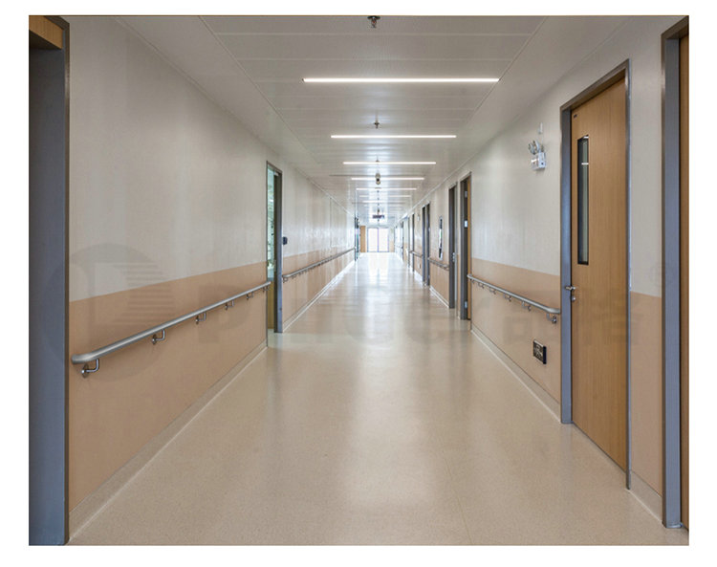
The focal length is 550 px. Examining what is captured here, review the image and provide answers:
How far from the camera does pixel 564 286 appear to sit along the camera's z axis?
4246 mm

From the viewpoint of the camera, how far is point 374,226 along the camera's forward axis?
46500 mm

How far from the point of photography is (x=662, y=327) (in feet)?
8.87

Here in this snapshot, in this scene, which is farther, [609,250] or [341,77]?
[341,77]

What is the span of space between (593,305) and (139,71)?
3.35m

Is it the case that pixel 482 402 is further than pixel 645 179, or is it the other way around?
pixel 482 402

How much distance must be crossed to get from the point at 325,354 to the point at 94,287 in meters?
4.10

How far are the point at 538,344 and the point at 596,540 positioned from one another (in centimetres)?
253

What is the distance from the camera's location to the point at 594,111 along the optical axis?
3791 mm

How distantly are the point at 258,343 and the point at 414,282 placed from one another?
10783 mm

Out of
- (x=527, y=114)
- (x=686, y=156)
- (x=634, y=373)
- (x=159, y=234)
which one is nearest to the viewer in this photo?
(x=686, y=156)

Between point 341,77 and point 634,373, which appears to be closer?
point 634,373

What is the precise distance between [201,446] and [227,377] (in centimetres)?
166

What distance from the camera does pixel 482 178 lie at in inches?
301

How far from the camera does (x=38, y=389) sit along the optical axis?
248 centimetres

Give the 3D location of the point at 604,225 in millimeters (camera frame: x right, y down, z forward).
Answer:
(1605, -380, 3598)

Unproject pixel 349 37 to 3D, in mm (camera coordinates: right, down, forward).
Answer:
(-57, -1534, 3445)

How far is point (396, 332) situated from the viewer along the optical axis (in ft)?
26.9

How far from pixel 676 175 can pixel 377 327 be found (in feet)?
20.6

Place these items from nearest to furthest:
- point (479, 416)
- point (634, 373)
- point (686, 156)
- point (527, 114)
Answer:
point (686, 156)
point (634, 373)
point (479, 416)
point (527, 114)

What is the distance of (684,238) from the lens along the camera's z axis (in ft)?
8.50

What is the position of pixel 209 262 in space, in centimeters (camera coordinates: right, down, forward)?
(-130, -18, 484)

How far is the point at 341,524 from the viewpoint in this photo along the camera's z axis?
8.82 ft
